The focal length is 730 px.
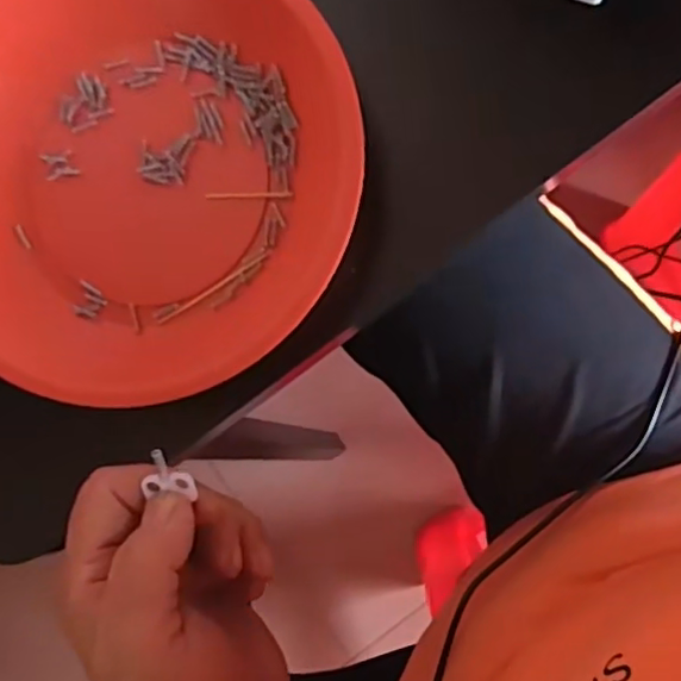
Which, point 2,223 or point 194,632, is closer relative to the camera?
point 194,632

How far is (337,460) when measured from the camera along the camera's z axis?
1.060 metres

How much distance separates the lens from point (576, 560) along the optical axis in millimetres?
319

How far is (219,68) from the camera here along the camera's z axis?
346 mm

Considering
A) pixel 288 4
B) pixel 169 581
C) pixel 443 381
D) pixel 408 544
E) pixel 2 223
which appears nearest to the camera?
pixel 169 581

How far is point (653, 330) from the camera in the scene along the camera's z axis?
1.273 ft

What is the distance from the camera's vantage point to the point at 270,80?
339mm

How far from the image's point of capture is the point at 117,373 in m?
0.325

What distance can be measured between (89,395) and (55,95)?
142mm

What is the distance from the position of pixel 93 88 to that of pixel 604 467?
30.7 centimetres

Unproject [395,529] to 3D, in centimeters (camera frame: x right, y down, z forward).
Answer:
(8.3, 28.0, 104.0)

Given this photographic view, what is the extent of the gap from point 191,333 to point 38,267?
7.7cm

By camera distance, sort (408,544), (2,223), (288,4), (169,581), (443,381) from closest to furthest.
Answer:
(169,581)
(288,4)
(2,223)
(443,381)
(408,544)

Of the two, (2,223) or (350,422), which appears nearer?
(2,223)

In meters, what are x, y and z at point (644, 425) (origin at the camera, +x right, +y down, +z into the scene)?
(0.163, 0.046, 0.369)

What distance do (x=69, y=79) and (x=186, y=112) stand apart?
5.8cm

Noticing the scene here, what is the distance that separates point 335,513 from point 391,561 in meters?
0.108

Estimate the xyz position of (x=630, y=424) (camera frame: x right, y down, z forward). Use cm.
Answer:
(15.5, 4.5, 36.9)

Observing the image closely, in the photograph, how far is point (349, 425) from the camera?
3.484 ft

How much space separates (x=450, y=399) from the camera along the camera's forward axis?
0.404 metres

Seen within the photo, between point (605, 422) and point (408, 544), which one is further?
point (408, 544)

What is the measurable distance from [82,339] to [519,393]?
0.213m

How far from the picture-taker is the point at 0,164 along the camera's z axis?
1.169ft
